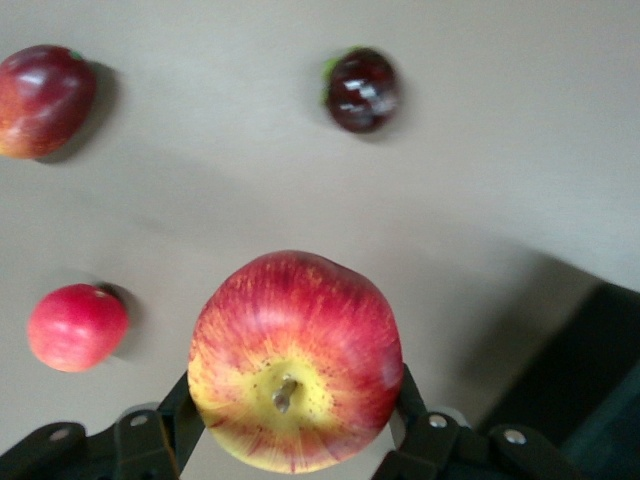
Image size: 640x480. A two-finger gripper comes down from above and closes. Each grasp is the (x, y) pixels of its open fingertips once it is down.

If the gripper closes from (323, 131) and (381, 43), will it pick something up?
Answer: Yes

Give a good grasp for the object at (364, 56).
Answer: [[313, 107], [411, 83]]

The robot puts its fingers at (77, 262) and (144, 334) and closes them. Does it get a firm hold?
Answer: No

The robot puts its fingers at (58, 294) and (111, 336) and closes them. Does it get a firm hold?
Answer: No

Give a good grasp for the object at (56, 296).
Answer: [[54, 283], [107, 365]]

